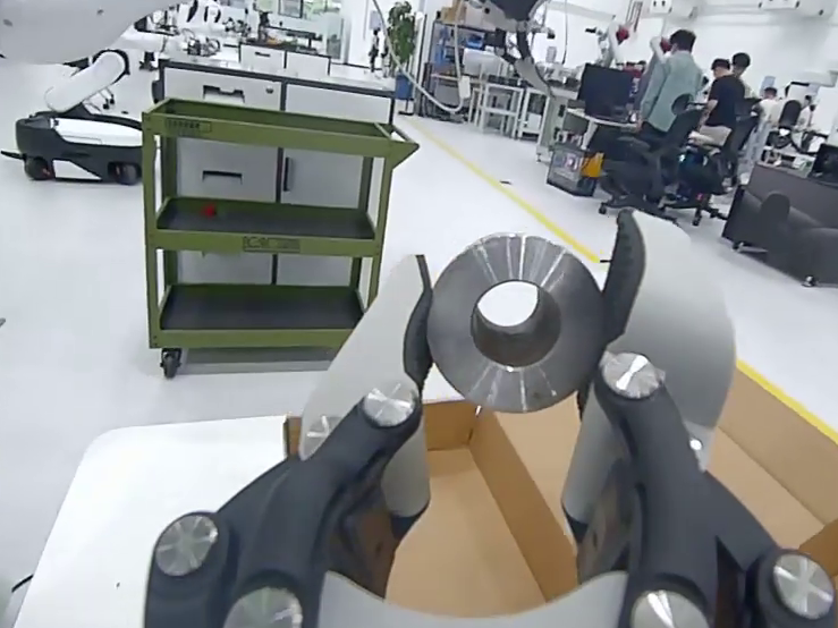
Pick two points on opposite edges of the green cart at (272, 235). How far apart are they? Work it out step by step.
Real span ~ 62.4 cm
Opposite edges: (145, 238), (383, 234)
Span in the image = sqrt((383 - 145)**2 + (238 - 234)**2) = 238 px
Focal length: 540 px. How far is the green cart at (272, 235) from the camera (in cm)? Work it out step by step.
Distance from the camera = focal length * real span / span in the image = 540 * 62.4 / 238 = 141.6 cm
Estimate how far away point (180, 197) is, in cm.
166.7
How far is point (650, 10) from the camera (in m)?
6.575
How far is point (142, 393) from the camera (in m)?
1.457
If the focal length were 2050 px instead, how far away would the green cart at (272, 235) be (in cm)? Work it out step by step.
Distance from the camera = focal length * real span / span in the image = 2050 * 62.4 / 238 = 537.5 cm
